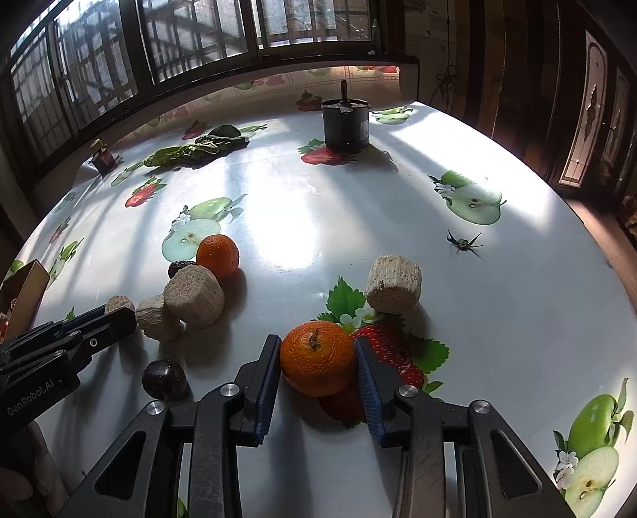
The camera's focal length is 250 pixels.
Please estimate how far point (123, 319) lies from the black pot located at (345, 125). Answer in a sentence.
I get 291 mm.
Quick sanity check: the black pot located at (345, 125) more than 160 mm out from the camera? (Y/N)
Y
So how far is point (313, 116) from point (293, 478)? Tell me briefly.
Somewhere around 495 mm.
